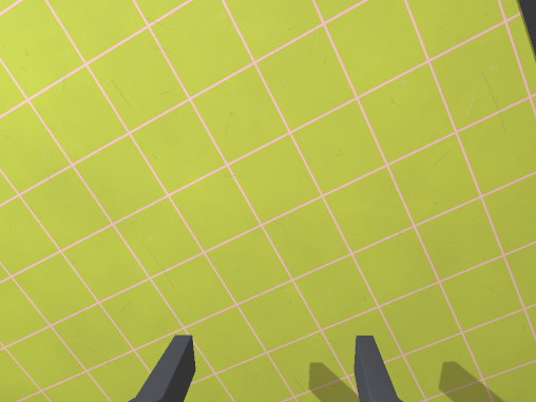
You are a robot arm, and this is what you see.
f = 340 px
Q: Is the point at (401, 16) left or right of the gripper, and by how much?
(A) right by 2 in (B) left by 2 in
A: (A) right by 2 in
Q: What is the forward (approach-axis) distance from the jaw tips to the point at (401, 16)?
(A) 3 in (B) 2 in
A: (B) 2 in
Q: vertical offset of the point at (401, 16) from the tool axis in the tool frame?
(A) up by 5 in (B) down by 5 in
A: (A) up by 5 in
